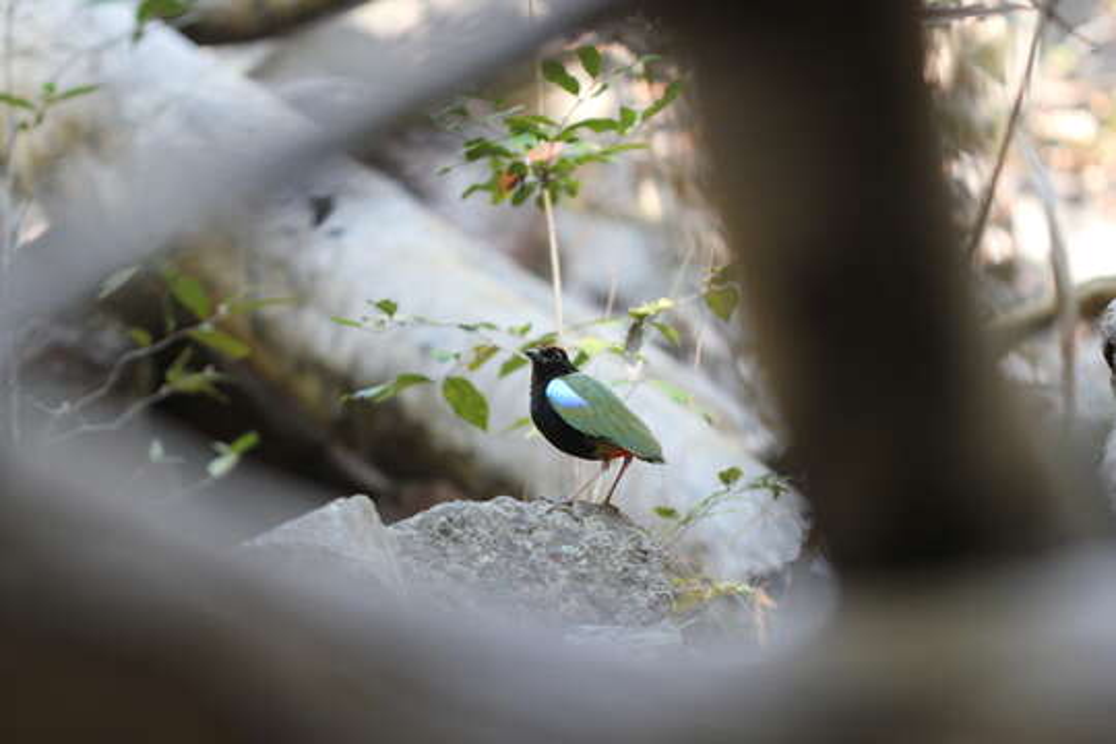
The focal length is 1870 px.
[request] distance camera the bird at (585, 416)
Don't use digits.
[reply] Six feet.
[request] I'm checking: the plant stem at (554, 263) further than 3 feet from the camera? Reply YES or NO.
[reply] YES.
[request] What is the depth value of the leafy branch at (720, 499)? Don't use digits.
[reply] Seven feet.
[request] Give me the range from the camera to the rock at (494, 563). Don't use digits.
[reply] Six feet.
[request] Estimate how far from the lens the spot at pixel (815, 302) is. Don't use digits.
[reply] Three feet.
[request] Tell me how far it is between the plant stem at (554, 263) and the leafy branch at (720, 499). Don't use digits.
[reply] One foot.
